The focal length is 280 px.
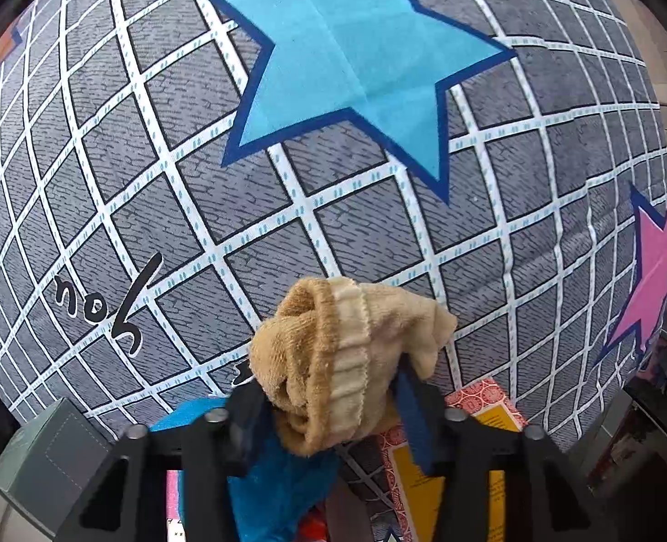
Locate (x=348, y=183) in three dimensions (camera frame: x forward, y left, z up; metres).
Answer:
(0.117, -0.007, 0.038)

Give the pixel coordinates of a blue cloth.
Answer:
(269, 491)

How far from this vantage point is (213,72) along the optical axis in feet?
0.317

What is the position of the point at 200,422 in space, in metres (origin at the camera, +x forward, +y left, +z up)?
(0.072, 0.042, -0.047)

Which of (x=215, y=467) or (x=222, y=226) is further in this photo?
(x=222, y=226)

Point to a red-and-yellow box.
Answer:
(497, 418)

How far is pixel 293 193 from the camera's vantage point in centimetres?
11.7

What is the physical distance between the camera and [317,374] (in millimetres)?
87

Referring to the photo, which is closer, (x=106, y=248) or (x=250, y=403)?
(x=250, y=403)

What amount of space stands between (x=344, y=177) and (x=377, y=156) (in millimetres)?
17

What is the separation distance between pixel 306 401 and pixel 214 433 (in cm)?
3.4

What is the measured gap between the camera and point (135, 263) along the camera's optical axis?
0.118m

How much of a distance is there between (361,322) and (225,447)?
6.0 cm

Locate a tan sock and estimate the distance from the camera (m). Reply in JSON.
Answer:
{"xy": [342, 358], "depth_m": 0.090}

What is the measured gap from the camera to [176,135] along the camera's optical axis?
103mm

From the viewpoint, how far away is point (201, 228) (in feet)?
0.385

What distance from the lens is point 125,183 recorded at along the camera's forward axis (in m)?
0.107

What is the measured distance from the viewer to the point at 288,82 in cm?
10.0

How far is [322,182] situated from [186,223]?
64mm
